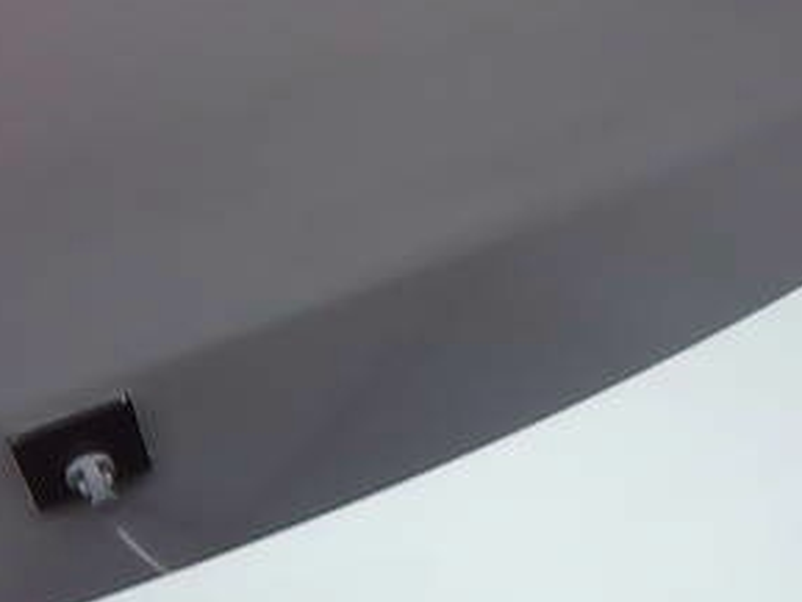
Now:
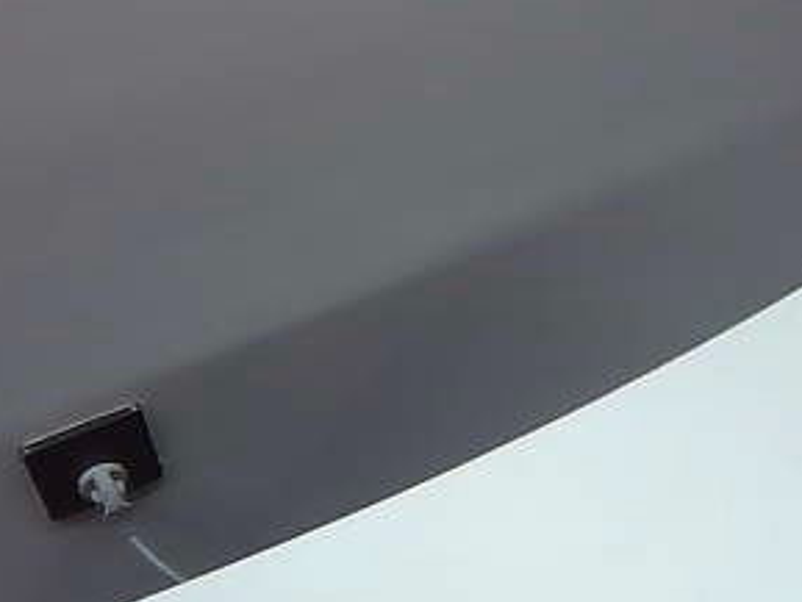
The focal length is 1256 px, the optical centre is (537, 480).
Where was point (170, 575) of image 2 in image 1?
[155, 567]
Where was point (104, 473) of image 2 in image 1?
[91, 464]
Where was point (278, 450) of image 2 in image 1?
[267, 445]
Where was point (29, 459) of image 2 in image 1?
[16, 448]
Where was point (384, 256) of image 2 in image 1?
[376, 253]
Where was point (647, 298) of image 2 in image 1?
[638, 300]
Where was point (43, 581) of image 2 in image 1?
[28, 570]
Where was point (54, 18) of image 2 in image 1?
[51, 8]
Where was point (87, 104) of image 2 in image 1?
[82, 94]
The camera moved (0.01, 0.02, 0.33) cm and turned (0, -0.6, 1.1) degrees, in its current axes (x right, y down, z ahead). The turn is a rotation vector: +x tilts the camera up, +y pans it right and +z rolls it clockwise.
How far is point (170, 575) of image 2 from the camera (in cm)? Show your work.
Match in image 1: (155, 567)
Lens distortion: small
Without the rotation = (155, 567) rotated by (0, 0.6, -1.1) degrees = (171, 574)
Disparity in x = 171 - 170 = 1 px, too small to triangulate
Depth by eye: about 109.9 cm
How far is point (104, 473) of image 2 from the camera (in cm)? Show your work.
Match in image 1: (91, 464)
Lens distortion: small
Without the rotation = (91, 464) rotated by (0, 0.6, -1.1) degrees = (106, 472)
Disparity in x = 106 - 104 = 2 px, too small to triangulate
Depth by eye: about 95.9 cm
